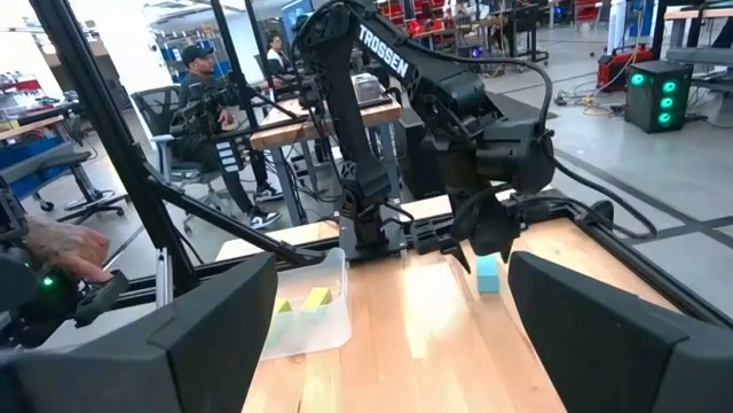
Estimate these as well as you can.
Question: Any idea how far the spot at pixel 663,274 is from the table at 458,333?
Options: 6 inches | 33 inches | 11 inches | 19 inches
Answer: 11 inches

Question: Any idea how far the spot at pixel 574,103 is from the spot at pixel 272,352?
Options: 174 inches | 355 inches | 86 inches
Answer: 174 inches

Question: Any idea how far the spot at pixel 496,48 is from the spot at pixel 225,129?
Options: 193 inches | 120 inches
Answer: 193 inches

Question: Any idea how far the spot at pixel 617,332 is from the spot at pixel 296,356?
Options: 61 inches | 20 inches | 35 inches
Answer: 20 inches

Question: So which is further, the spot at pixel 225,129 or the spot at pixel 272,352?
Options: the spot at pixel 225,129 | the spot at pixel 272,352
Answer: the spot at pixel 225,129

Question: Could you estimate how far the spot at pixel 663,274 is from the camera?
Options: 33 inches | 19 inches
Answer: 19 inches

